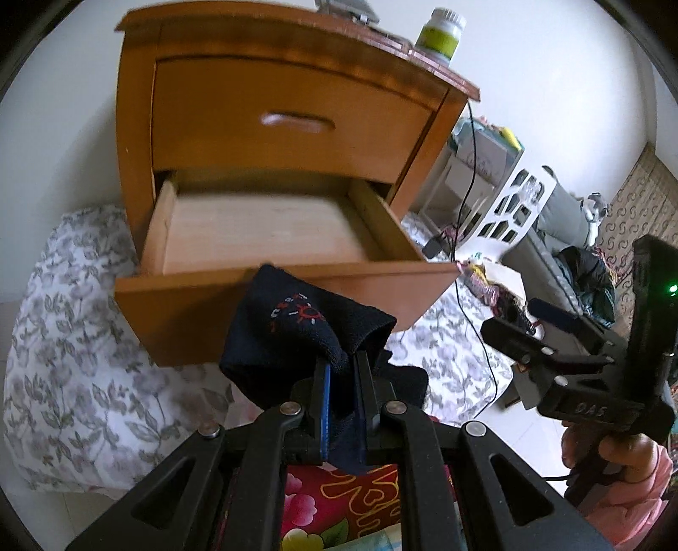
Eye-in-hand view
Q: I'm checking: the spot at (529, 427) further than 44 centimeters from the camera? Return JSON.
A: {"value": true}
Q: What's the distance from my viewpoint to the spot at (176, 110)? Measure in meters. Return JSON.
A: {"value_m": 0.20}
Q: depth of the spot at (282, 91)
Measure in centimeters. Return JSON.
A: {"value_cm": 23}
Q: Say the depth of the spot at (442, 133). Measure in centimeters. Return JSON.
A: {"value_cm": 33}
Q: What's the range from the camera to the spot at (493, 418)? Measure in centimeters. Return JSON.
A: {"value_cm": 96}
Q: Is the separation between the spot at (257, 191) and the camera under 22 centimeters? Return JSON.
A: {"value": false}
